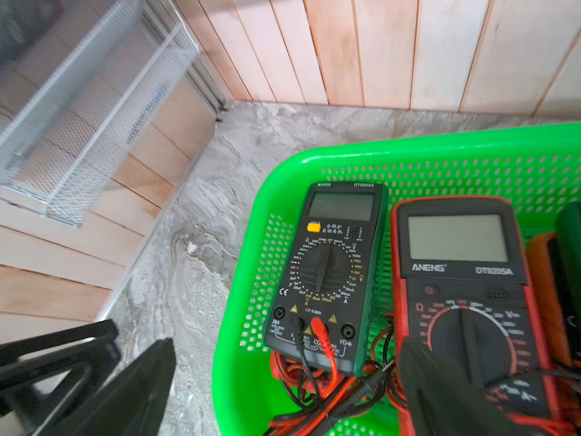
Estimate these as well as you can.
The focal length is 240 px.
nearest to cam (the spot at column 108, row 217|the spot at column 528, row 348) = The spot at column 528, row 348
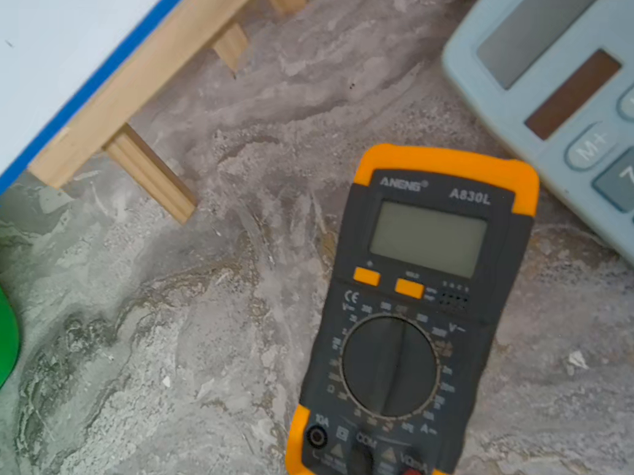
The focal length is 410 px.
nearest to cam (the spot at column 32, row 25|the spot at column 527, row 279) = The spot at column 32, row 25
